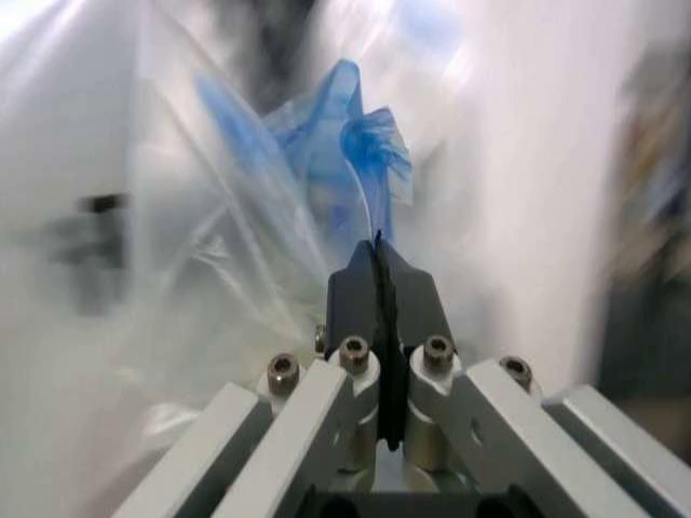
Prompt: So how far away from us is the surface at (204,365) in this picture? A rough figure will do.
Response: 22 centimeters.

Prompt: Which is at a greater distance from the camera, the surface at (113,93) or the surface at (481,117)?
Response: The surface at (481,117).

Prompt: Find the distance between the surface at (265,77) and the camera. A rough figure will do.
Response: 20 centimeters.

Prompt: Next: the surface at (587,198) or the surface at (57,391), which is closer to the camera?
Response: The surface at (57,391).

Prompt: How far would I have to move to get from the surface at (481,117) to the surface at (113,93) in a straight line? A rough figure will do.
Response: 32 centimeters.

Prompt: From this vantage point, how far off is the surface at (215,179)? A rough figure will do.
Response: 21 centimeters.

